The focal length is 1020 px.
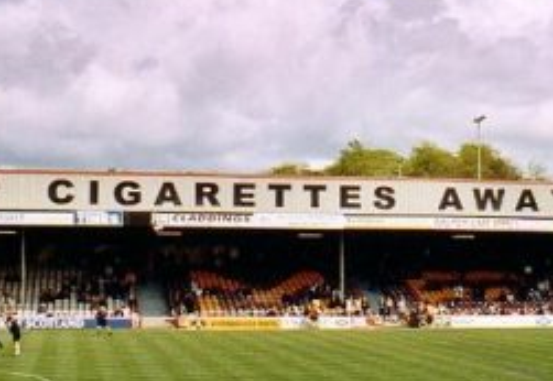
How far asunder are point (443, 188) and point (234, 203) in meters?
13.1

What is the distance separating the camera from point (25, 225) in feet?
192

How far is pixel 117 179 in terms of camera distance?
5949 cm

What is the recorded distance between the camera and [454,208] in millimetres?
62754

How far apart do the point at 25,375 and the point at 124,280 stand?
31146 millimetres

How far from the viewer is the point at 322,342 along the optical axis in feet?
148

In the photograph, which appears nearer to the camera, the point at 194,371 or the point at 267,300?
the point at 194,371

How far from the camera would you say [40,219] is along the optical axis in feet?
189

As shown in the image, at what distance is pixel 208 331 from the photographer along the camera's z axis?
5435cm

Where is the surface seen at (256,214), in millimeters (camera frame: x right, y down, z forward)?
(-1146, 1461, 60493)

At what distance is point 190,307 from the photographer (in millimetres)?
59015

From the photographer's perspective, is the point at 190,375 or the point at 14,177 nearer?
the point at 190,375

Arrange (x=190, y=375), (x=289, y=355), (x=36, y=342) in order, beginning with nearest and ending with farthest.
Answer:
1. (x=190, y=375)
2. (x=289, y=355)
3. (x=36, y=342)

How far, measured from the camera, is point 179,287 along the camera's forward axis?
6265 centimetres

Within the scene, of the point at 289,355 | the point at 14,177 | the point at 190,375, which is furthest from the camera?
the point at 14,177

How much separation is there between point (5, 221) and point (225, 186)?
12502 mm

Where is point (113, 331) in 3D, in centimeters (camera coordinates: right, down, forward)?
(-850, 740, 5358)

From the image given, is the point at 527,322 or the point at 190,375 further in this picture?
the point at 527,322

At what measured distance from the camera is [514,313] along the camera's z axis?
6020 cm

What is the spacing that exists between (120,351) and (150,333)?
37.5 feet

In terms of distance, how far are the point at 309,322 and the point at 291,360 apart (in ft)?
71.1

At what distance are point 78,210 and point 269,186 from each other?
36.7 feet

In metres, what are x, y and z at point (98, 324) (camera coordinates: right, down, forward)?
(-9.64, 7.31, 55.59)
